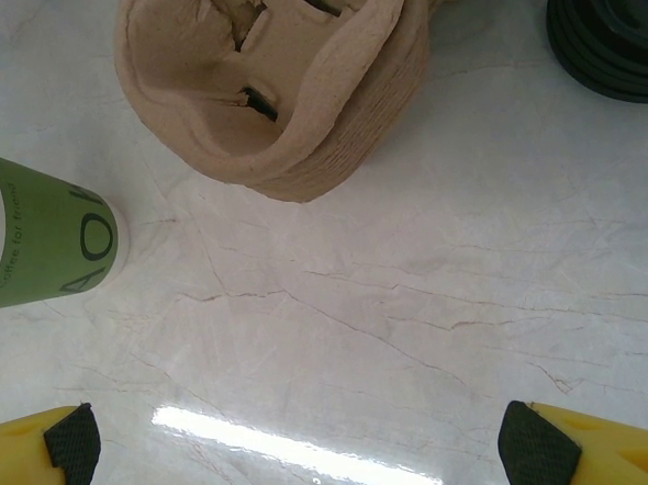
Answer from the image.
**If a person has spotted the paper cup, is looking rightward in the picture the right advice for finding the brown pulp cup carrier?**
Yes

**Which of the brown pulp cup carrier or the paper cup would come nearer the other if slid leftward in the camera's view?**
The brown pulp cup carrier

